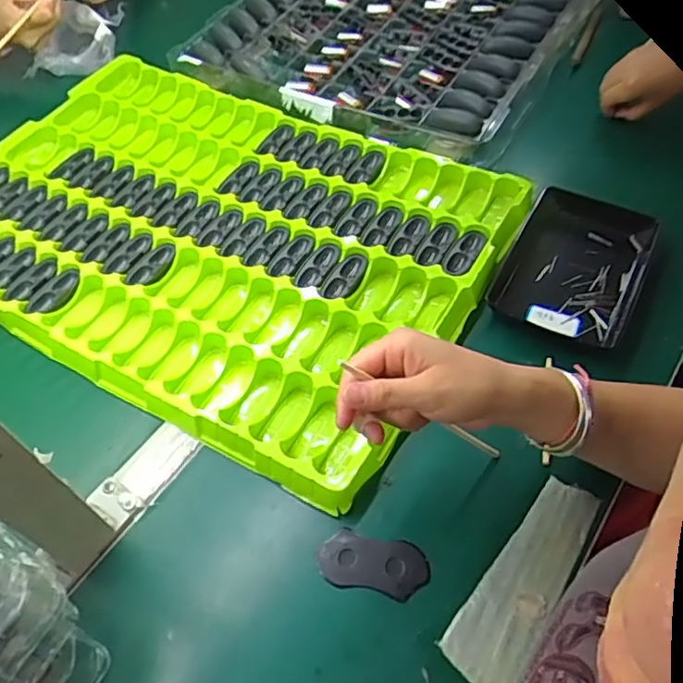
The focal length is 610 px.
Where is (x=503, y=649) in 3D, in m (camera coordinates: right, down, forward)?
(0.111, 0.210, 0.418)

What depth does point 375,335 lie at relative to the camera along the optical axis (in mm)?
555

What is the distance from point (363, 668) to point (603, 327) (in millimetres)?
358

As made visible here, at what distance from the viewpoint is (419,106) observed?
737mm

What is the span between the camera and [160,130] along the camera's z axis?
0.754m

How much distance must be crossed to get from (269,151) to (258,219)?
11.5 centimetres

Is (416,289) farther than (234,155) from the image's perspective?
No

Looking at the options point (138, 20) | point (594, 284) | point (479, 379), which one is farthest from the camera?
point (138, 20)

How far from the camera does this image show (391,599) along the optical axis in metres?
0.443

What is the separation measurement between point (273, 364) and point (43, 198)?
0.356 m

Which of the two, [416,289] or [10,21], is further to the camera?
[10,21]

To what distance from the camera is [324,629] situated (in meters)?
0.435

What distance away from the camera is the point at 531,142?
0.738 metres

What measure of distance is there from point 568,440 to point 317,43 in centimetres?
65.7

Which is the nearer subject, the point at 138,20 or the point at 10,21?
the point at 10,21

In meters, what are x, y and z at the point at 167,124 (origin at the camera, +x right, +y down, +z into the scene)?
(-0.212, -0.265, 0.749)

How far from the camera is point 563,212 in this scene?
2.046 feet

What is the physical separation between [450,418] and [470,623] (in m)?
0.155

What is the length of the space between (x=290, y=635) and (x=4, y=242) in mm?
497

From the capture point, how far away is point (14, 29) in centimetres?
75.8

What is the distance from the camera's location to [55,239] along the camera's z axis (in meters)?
0.652

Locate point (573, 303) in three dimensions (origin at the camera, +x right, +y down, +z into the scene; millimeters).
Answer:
(220, -36, 582)

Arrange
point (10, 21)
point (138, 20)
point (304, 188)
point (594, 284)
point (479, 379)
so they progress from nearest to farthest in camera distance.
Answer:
point (479, 379) < point (594, 284) < point (304, 188) < point (10, 21) < point (138, 20)
